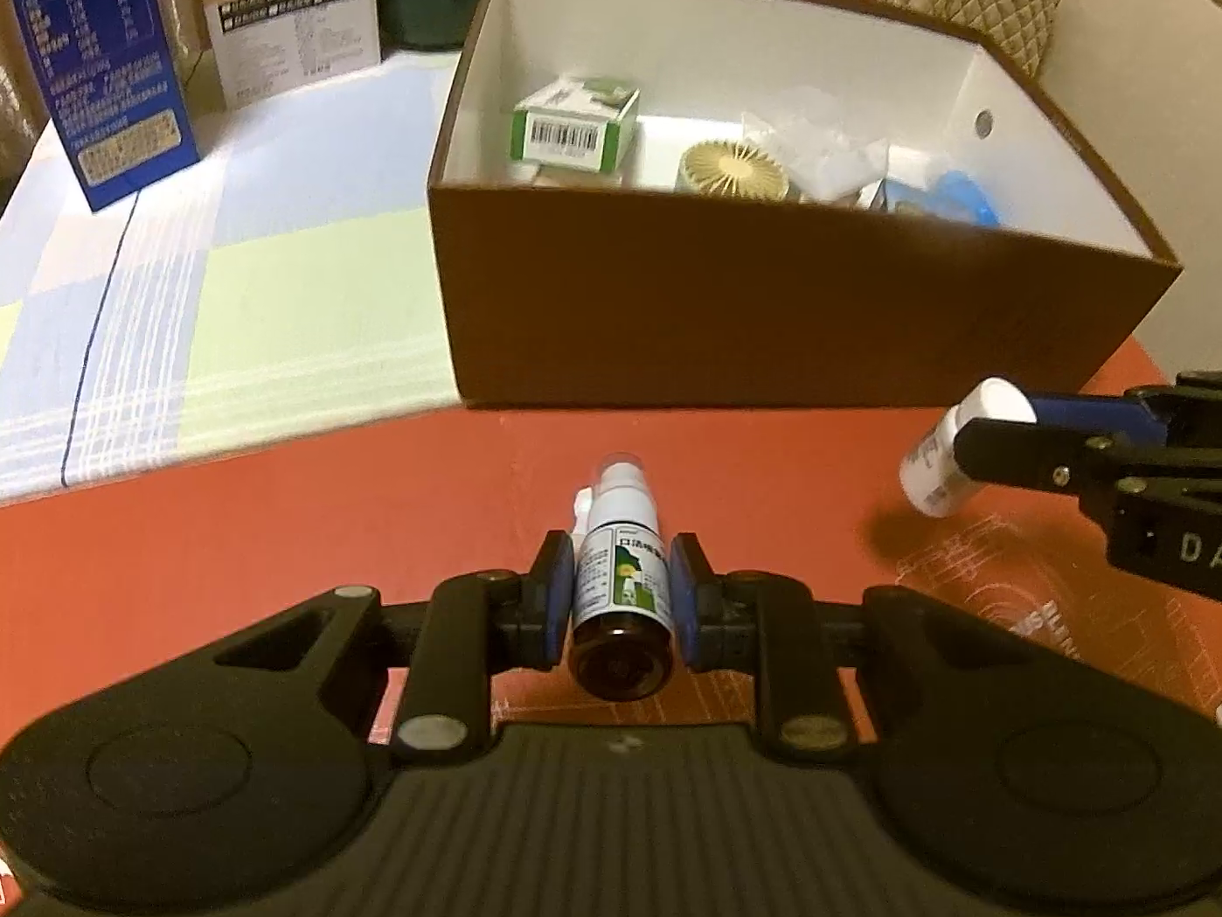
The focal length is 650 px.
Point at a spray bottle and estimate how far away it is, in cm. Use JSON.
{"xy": [621, 641], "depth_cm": 10.9}
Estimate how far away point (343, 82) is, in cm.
43.2
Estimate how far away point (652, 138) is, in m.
0.416
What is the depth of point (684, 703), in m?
0.216
